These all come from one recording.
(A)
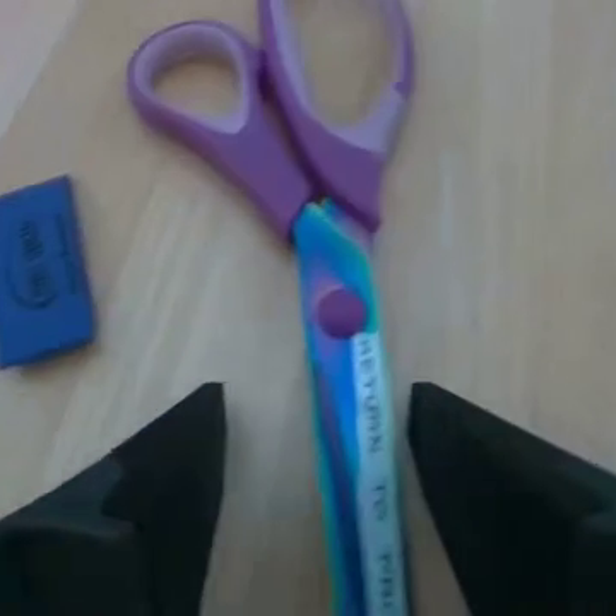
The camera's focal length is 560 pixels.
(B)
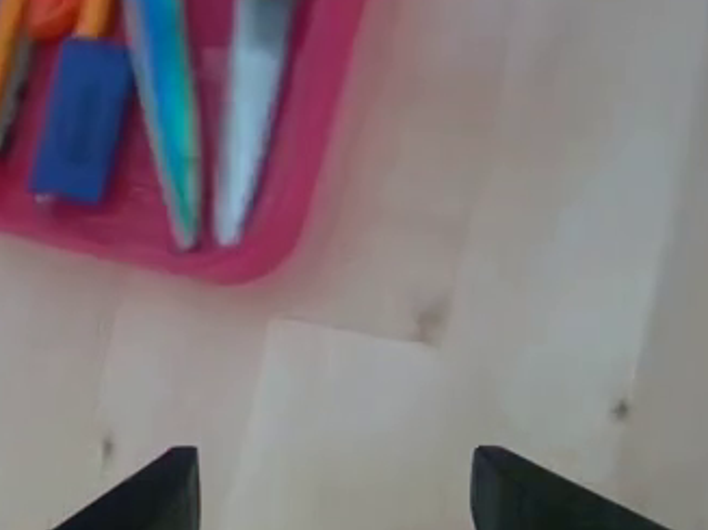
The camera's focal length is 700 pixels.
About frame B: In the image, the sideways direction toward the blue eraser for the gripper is left.
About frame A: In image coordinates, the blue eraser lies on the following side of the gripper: left.
